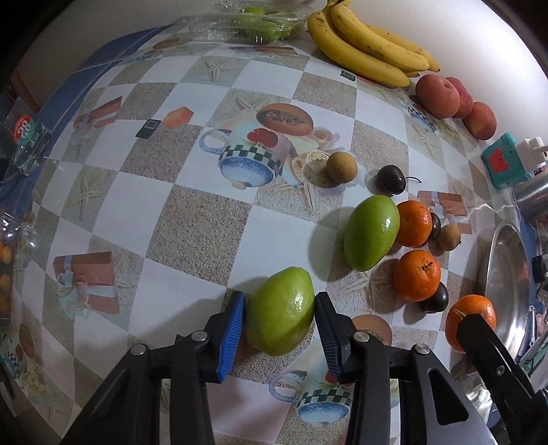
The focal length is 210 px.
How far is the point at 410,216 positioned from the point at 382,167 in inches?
2.54

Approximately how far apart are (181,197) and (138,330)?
108 millimetres

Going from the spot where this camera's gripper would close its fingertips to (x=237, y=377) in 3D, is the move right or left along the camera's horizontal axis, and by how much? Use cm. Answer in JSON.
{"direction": "left", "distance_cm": 2.8}

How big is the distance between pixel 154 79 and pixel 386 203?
289 mm

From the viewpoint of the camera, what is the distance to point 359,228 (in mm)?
129

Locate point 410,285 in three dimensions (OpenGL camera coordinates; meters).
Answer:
(0.095, -0.032, -0.127)

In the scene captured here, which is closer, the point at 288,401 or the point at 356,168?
the point at 288,401

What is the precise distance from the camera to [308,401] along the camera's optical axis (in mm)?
124

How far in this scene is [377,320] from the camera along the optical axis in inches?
5.70

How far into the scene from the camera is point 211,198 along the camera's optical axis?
0.494 ft

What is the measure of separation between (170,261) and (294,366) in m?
0.12

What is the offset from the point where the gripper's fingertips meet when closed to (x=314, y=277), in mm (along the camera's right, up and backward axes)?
(27, 9, -16)

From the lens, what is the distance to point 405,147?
0.597 feet

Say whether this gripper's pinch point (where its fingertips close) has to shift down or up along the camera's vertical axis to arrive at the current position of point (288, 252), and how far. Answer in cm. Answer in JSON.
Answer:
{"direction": "up", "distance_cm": 2.7}

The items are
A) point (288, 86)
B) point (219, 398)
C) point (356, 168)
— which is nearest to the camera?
point (219, 398)

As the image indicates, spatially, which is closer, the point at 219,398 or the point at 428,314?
the point at 219,398

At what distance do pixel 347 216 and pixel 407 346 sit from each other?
12.8 centimetres

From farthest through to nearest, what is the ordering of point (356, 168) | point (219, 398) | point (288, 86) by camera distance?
point (288, 86) → point (356, 168) → point (219, 398)

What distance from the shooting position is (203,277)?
13.8 centimetres

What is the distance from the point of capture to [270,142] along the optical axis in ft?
0.54

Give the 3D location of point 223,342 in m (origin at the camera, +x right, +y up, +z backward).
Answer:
(-0.021, -0.039, -0.072)

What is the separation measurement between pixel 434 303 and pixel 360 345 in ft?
0.38

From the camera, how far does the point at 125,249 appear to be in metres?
0.13

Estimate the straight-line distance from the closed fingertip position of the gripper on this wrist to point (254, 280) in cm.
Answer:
2.1

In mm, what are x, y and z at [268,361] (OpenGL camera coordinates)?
(-6, -84, -130)

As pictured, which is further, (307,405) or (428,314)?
(428,314)

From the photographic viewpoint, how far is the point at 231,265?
0.466ft
